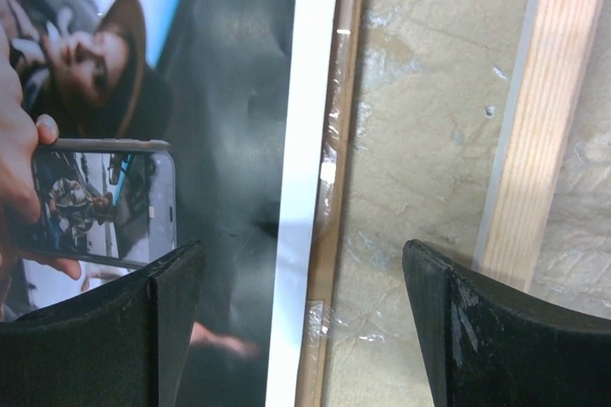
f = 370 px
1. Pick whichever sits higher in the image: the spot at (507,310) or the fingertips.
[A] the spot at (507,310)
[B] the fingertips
[B]
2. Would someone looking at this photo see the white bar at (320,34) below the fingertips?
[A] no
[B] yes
[A]
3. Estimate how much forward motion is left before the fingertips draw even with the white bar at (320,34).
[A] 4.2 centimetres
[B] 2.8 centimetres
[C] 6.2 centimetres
[C]
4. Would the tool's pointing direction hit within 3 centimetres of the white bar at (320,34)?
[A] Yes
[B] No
[B]
